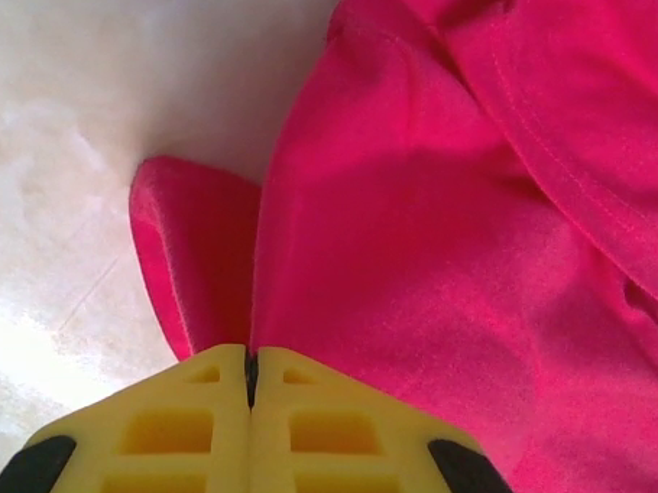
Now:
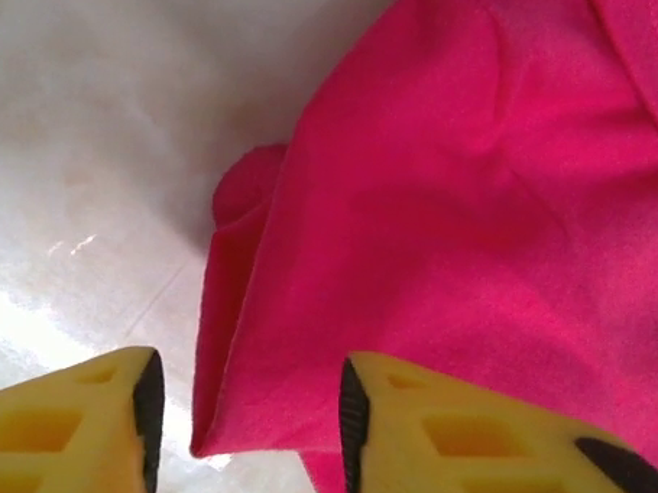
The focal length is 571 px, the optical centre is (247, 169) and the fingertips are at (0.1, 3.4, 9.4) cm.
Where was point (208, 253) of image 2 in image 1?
[136, 249]
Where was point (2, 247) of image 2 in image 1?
out of view
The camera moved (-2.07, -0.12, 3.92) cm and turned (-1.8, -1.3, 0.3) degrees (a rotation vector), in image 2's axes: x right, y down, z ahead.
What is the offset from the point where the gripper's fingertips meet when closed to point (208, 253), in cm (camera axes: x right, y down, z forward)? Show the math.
In image 1: (136, 249)
Lens distortion: small
Corrected for the turn = (136, 249) rotated by (1.8, 1.3, -0.3) degrees = (150, 231)
Disparity in x = 150 - 208 = -58 px
Pixels from centre = 150 - 247 = -97 px
Depth = (focal length × move right - pixels from centre × move ahead) / disparity = (571 × (-2.07) - (-97) × 3.92) / (-58) = (-1181.97 - (-380.24)) / (-58) = -801.73 / (-58) = 13.8 cm
Right of the camera = (x - centre x) × depth / focal length = (208 - 247) × 13.8 / 571 = -0.9 cm
Down from the camera = (y - centre y) × depth / focal length = (253 - 169) × 13.8 / 571 = 2.0 cm
From the fingertips = (right, down, depth) - fingertips = (-0.9, 2.0, 13.8) - (0.1, 3.4, 9.4) = (-1.0, -1.4, 4.4) cm
Between the fingers? no
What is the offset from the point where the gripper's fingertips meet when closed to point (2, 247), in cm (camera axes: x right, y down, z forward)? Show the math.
In image 1: out of view, so can't triangulate
Estimated depth ≈ 12.7 cm
Right of the camera = (x - centre x) × depth / focal length = (2 - 247) × 12.7 / 571 = -5.4 cm
Down from the camera = (y - centre y) × depth / focal length = (247 - 169) × 12.7 / 571 = 1.7 cm
From the fingertips = (right, down, depth) - fingertips = (-5.4, 1.7, 12.7) - (0.1, 3.4, 9.4) = (-5.5, -1.7, 3.3) cm
Between the fingers? no
